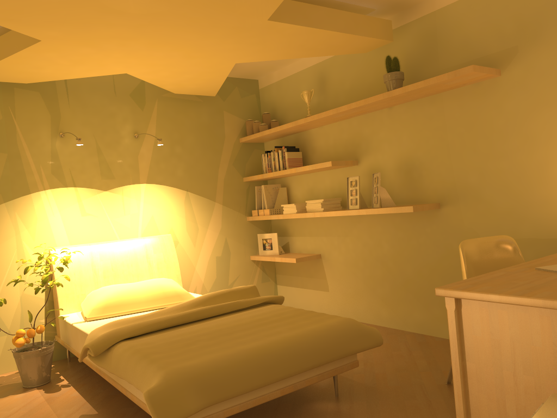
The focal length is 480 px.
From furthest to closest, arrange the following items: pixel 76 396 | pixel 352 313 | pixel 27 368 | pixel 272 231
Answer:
1. pixel 272 231
2. pixel 352 313
3. pixel 27 368
4. pixel 76 396

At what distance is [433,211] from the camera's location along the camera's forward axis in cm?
346

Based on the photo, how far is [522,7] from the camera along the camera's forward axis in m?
2.85

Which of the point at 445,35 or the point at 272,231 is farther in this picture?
the point at 272,231

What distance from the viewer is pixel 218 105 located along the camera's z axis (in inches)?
189

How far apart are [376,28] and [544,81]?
115cm

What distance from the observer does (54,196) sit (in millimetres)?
3860

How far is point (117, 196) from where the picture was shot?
13.6 feet

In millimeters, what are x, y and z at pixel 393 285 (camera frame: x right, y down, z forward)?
(910, 605, 3818)

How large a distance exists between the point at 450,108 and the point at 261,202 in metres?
2.16

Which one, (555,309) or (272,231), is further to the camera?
(272,231)

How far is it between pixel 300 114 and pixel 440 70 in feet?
5.06

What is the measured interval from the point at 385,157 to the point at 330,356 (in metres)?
1.90

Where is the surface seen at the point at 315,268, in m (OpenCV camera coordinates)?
(0.35, 0.56, 4.57)

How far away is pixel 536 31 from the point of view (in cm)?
280

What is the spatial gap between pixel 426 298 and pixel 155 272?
87.5 inches

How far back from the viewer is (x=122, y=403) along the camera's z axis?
2808 mm

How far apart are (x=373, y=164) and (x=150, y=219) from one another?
6.60 feet

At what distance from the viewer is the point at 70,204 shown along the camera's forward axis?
3927 mm

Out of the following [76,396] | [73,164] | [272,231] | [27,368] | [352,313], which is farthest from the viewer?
[272,231]

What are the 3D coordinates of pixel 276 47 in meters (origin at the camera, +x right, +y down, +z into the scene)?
(-0.01, -1.12, 3.34)

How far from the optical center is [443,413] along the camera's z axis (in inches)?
90.8

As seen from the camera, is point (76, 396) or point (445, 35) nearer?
point (76, 396)
